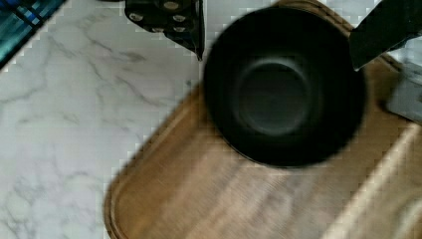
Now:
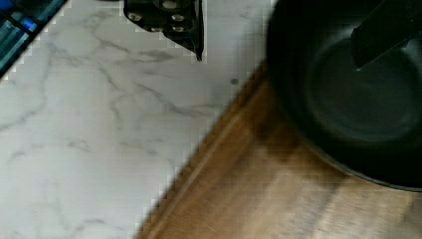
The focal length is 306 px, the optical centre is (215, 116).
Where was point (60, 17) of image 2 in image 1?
[59, 16]
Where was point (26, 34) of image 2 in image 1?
[29, 26]
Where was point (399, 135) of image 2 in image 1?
[289, 132]
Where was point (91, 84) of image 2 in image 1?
[81, 73]
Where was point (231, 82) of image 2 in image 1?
[186, 83]
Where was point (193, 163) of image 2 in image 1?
[153, 139]
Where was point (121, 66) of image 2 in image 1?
[106, 61]
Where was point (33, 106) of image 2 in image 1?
[35, 85]
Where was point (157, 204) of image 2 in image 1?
[126, 164]
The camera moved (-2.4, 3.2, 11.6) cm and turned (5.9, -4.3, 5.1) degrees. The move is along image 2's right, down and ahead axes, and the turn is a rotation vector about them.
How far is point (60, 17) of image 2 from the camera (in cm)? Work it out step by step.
Same point in image 1: (59, 16)
Lens distortion: small
With the camera's turn undone = (59, 16) rotated by (-5.9, 4.3, -5.1) degrees = (84, 65)
Shift in y = 65 - 17 = 48 px
Pixels from centre = 65 - 116 = -51 px
Depth = (focal length * move down - pixels from centre * move ahead) / shift = (306 * 3.2 - (-51) * 11.6) / 48 = (979.2 - (-591.6)) / 48 = 1570.8 / 48 = 32.7 cm
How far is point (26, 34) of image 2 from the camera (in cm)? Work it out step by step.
Same point in image 1: (29, 26)
Lens distortion: small
With the camera's turn undone = (29, 26) rotated by (-5.9, 4.3, -5.1) degrees = (57, 77)
Shift in y = 77 - 34 = 43 px
Pixels from centre = 77 - 116 = -39 px
Depth = (focal length * move down - pixels from centre * move ahead) / shift = (306 * 3.2 - (-39) * 11.6) / 43 = (979.2 - (-452.4)) / 43 = 1431.6 / 43 = 33.3 cm
